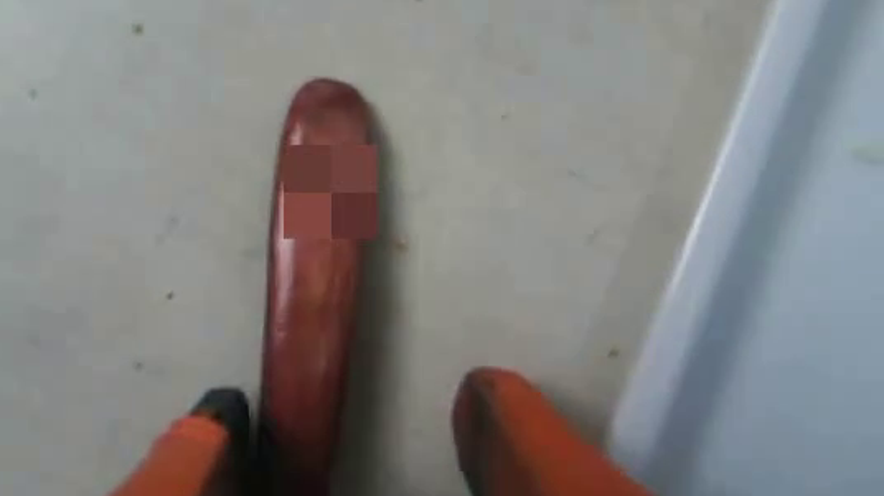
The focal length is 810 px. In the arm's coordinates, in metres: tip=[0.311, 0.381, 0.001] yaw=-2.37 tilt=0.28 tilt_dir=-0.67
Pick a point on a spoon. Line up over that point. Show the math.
Spoon: pixel (319, 285)
Spot straight below the gripper: (364, 440)
Gap right in the picture ≈ -0.007 m
Gap up in the picture ≈ 0.027 m
Picture right, in the arm's axes = (cos(yaw), sin(yaw)) = (cos(-2.37), sin(-2.37)) = (-0.717, -0.697)
Picture up, in the arm's axes = (-sin(yaw), cos(yaw)) = (0.697, -0.717)
Move = gap right × picture right + gap up × picture up = -0.007 × (-0.717, -0.697) + 0.027 × (0.697, -0.717) = (0.024, -0.014) m
Target = tip + move = (0.311, 0.381) + (0.024, -0.014) = (0.335, 0.367) m
Length of the move = √(0.024² + (-0.014)²) = 0.028 m
Lined up already (within 0.02 m)? 0.028 ≥ 0.02, so no
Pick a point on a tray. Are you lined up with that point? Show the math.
Tray: pixel (761, 236)
Spot straight below the gripper: (364, 440)
Gap right in the picture ≈ 0.057 m
Gap up in the picture ≈ 0.034 m
Picture right, in the arm's axes = (cos(yaw), sin(yaw)) = (cos(-2.37), sin(-2.37)) = (-0.717, -0.697)
Picture up, in the arm's axes = (-sin(yaw), cos(yaw)) = (0.697, -0.717)
Move = gap right × picture right + gap up × picture up = 0.057 × (-0.717, -0.697) + 0.034 × (0.697, -0.717) = (-0.017, -0.064) m
Target = tip + move = (0.311, 0.381) + (-0.017, -0.064) = (0.294, 0.317) m
Length of the move = √((-0.017)² + (-0.064)²) = 0.066 m
Lined up (within 0.02 m)? 0.066 ≥ 0.02, so no
